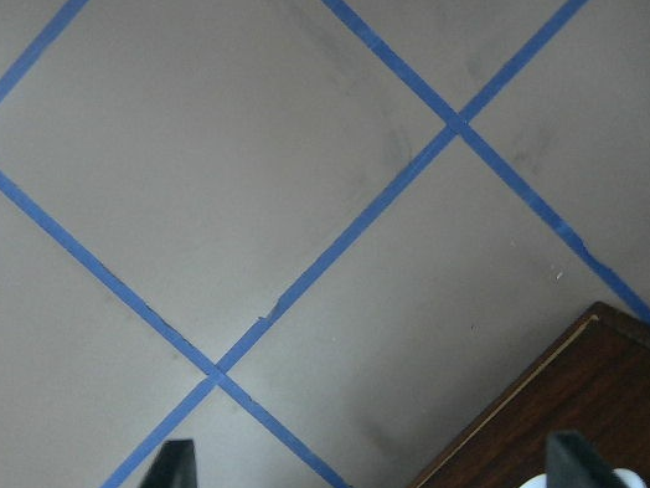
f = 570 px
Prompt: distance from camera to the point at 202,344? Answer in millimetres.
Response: 412 mm

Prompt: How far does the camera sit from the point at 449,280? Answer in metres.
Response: 0.40 m

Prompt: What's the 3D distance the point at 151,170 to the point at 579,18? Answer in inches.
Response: 12 in

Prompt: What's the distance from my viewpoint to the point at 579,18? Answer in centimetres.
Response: 38 cm

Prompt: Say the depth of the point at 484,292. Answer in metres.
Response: 0.41 m

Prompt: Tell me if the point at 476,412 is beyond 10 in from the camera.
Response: yep

